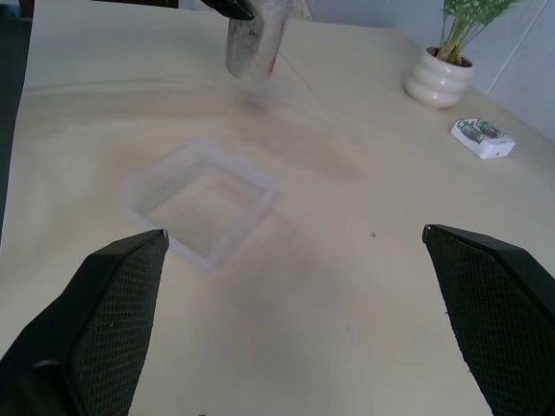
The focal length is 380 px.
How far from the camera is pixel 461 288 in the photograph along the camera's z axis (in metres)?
0.087

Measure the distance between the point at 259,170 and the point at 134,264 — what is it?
0.345 m

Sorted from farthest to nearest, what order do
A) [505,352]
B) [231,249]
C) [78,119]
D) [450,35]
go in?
[450,35], [78,119], [231,249], [505,352]

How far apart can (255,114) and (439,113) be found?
332 mm

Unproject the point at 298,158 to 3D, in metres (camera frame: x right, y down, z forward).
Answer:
(0.025, -0.060, 0.454)

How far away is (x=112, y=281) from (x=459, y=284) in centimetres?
7.4

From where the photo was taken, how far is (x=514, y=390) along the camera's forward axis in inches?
2.68

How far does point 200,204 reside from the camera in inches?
14.18

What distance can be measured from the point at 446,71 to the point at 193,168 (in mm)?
455

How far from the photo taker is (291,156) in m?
0.454

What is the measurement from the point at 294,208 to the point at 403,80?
18.09 inches

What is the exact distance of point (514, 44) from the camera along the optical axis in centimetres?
69.5

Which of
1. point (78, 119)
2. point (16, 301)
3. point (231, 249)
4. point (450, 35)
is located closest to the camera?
point (16, 301)

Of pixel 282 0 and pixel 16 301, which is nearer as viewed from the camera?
pixel 16 301

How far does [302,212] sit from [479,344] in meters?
0.307

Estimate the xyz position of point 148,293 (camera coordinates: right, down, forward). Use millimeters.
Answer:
(-29, 20, 86)

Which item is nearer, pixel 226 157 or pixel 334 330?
pixel 334 330

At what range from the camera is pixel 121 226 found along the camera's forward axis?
1.046ft

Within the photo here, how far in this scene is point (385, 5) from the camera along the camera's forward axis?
0.963m

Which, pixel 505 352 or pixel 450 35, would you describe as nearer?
pixel 505 352

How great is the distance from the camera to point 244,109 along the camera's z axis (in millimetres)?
508

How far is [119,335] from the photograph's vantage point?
7.0 centimetres

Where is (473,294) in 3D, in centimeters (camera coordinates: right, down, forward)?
(4.2, 1.8, 8.1)
